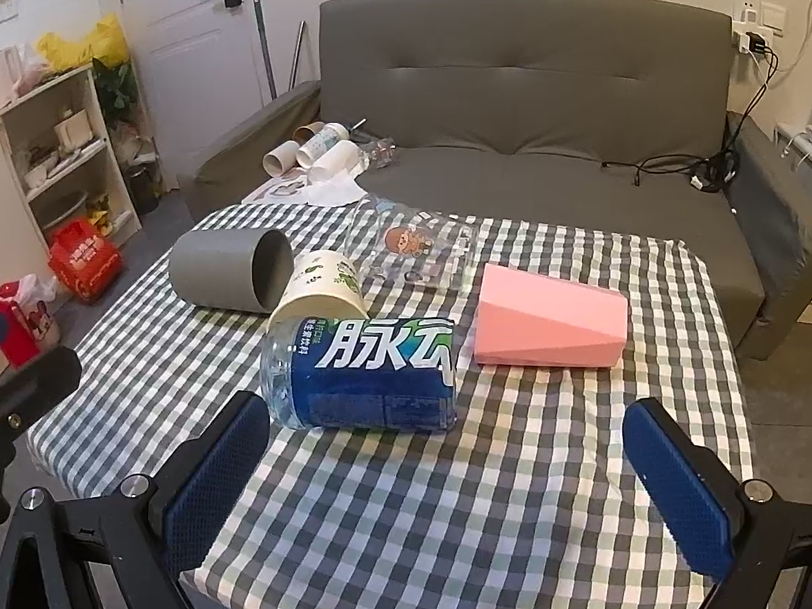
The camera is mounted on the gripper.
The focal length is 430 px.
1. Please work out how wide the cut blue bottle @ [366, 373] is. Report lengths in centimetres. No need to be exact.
6 centimetres
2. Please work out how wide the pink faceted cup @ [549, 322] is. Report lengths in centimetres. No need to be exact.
6 centimetres
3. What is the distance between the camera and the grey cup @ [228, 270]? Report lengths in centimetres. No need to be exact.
31 centimetres
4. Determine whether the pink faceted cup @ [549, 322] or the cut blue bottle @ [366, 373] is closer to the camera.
the cut blue bottle
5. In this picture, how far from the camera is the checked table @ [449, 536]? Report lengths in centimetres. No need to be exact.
20 centimetres
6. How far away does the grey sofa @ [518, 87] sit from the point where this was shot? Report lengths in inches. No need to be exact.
40 inches
